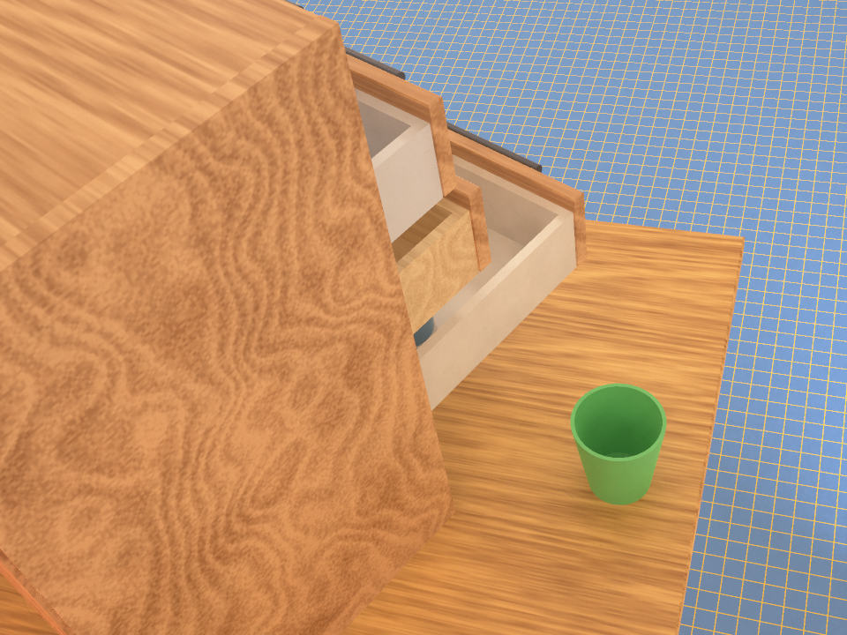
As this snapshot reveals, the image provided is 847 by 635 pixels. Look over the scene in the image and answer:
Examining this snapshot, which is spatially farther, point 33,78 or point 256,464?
point 256,464

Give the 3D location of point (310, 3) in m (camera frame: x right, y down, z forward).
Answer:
(-0.280, -0.777, 2.723)

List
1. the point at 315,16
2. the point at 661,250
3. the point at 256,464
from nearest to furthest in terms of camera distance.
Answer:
the point at 315,16, the point at 256,464, the point at 661,250

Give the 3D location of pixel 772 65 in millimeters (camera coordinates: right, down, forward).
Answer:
(732, -529, 2312)

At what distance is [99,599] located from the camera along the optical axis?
0.601 metres

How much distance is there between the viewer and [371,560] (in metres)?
0.818

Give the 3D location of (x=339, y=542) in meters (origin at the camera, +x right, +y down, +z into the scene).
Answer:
(-0.059, 0.158, 0.770)

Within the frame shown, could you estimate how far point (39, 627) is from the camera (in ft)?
2.873

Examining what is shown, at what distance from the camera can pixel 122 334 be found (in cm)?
52.5

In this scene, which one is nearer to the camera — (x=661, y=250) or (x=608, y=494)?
(x=608, y=494)

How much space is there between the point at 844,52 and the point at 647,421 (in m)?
1.735

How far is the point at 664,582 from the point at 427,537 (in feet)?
0.607

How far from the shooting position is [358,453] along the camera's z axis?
736mm

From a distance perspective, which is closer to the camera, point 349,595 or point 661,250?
point 349,595

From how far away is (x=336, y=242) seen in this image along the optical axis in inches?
24.27

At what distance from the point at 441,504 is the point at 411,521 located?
35 millimetres

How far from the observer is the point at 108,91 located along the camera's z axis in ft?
1.742

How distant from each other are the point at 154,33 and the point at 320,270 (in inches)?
6.03

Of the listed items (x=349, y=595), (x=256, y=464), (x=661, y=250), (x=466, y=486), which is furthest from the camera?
(x=661, y=250)

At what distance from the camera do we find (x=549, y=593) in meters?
0.831

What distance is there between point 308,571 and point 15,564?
252 millimetres

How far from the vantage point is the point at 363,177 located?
60.9cm

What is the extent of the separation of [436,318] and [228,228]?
0.357 metres
